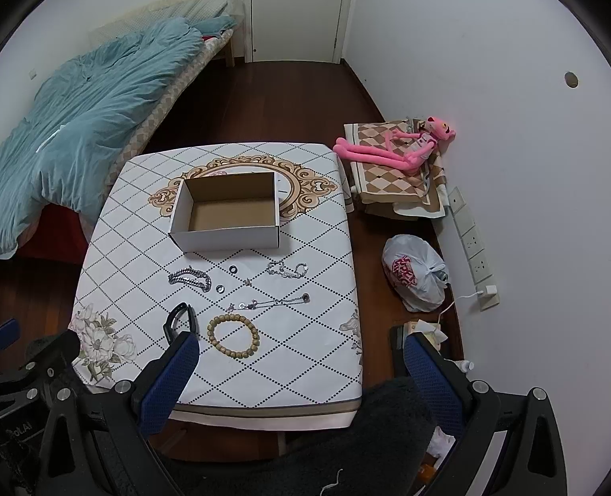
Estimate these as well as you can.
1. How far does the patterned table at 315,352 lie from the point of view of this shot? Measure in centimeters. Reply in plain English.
Looking through the camera, the patterned table at 315,352 is about 35.3 cm away.
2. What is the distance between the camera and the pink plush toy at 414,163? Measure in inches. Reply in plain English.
Relative to the camera, the pink plush toy at 414,163 sits at a depth of 29.9 in.
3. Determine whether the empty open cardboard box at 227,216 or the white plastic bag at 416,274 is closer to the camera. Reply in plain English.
Between the empty open cardboard box at 227,216 and the white plastic bag at 416,274, the one more in the foreground is the empty open cardboard box.
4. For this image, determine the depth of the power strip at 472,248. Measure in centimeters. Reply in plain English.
From where the picture was taken, the power strip at 472,248 is about 69.8 cm away.
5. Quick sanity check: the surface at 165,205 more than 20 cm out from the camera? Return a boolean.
true
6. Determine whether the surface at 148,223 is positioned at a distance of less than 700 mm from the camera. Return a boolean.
true
